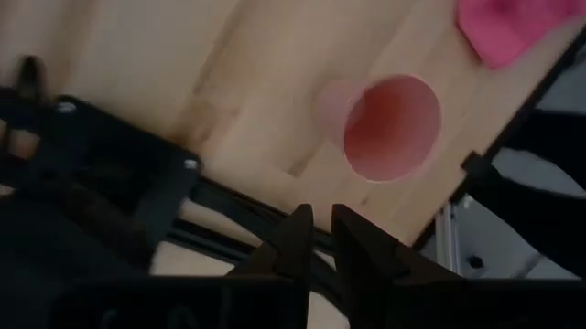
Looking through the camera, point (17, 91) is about 23.9 centimetres away.
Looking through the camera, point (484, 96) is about 34.9 centimetres away.
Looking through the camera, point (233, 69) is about 27.2 centimetres away.
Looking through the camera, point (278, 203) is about 33.6 centimetres away.
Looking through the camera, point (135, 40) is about 24.5 centimetres away.
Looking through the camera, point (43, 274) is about 13.2 centimetres away.
